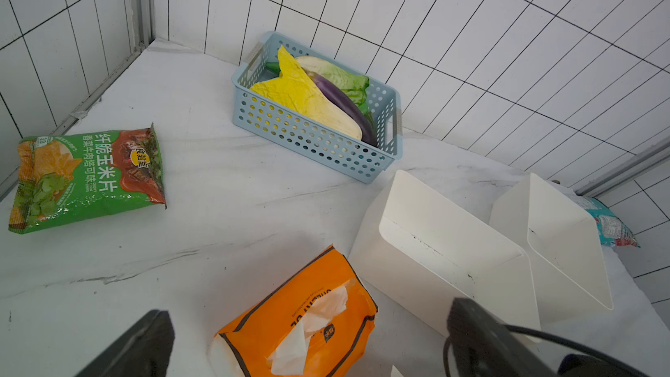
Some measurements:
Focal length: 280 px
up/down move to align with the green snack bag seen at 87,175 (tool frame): down: 6.2 centimeters
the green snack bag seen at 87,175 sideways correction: left: 22.9 centimeters
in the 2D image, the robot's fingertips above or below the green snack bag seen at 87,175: below
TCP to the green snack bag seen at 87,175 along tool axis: 20.4 centimeters
